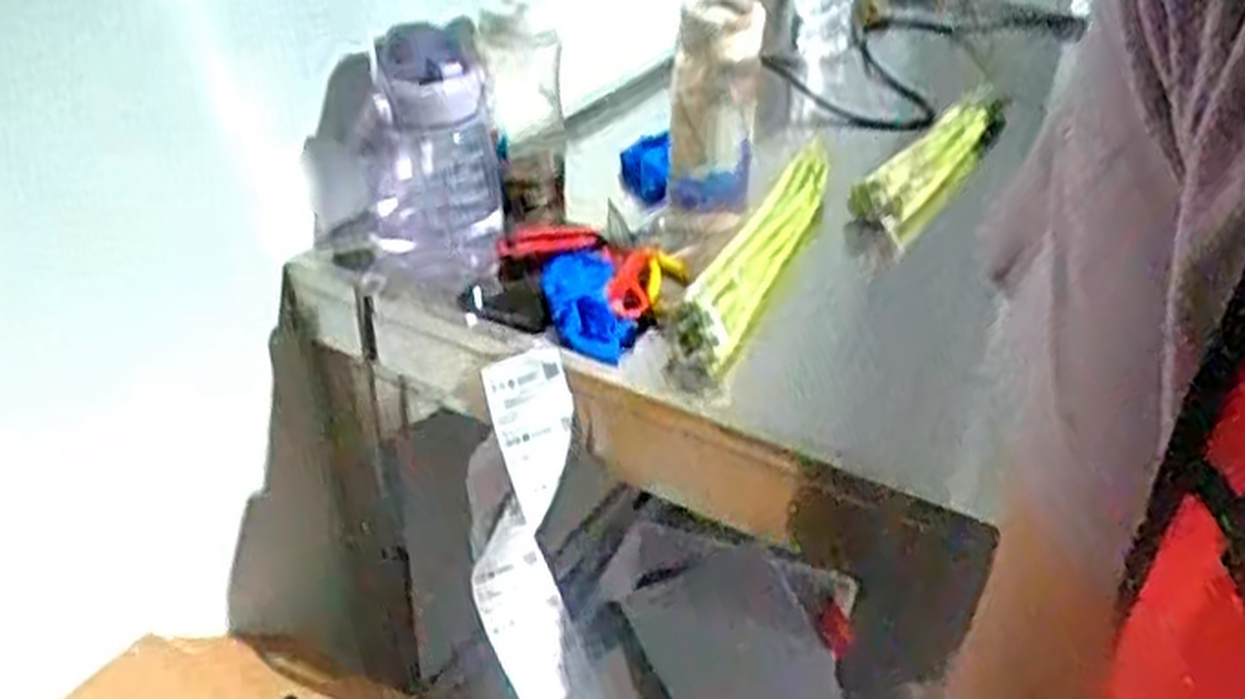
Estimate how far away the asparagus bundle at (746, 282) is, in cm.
97.7
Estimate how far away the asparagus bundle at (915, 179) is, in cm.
118.5
